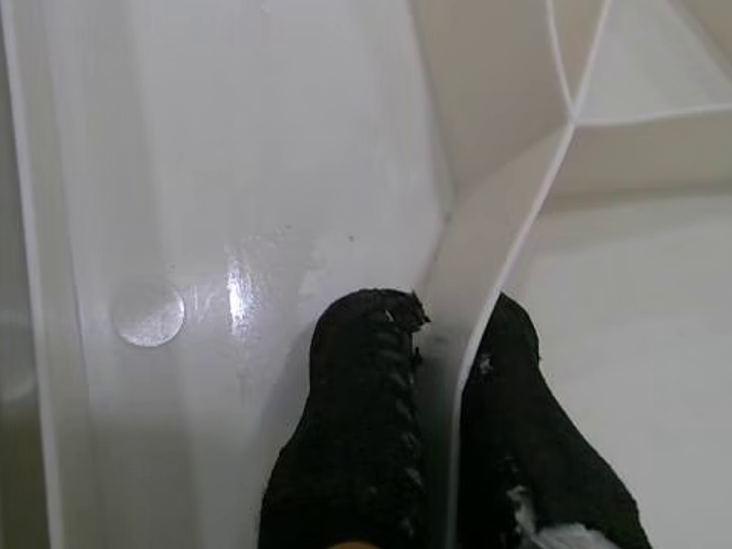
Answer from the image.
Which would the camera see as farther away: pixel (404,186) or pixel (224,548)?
Pixel (404,186).
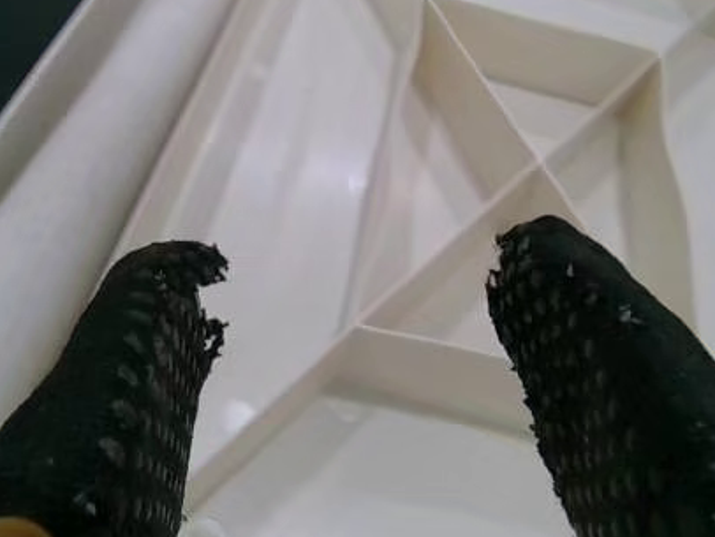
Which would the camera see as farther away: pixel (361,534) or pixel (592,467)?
Pixel (361,534).
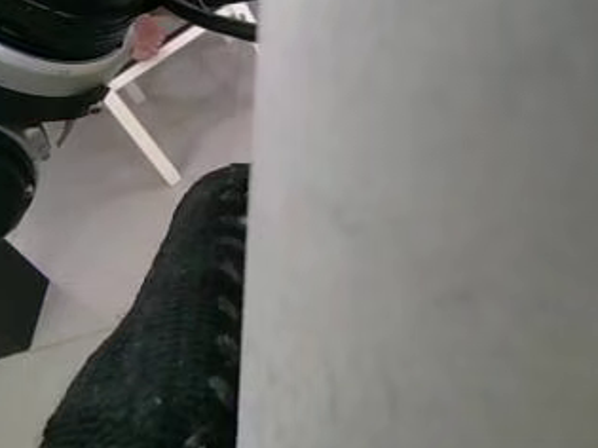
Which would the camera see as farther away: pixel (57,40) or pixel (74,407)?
Pixel (57,40).
